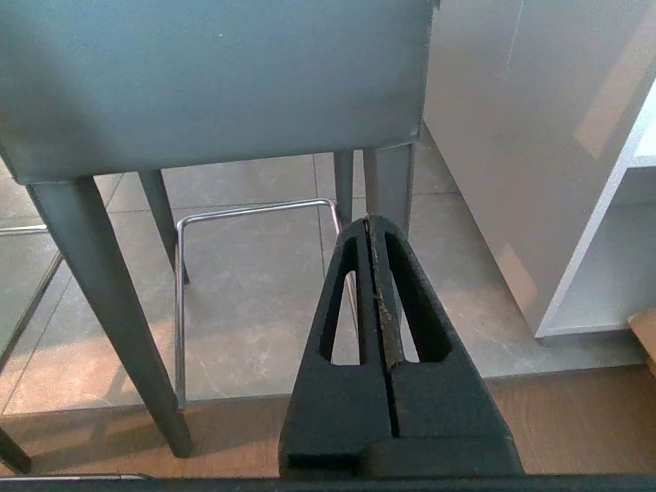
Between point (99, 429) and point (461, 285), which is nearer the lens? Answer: Point (99, 429)
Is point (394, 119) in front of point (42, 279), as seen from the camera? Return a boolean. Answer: True
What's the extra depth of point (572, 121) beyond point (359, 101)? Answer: 8.9 inches
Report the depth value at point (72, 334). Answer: 37.9 inches
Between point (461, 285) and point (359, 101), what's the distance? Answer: 29.3 inches
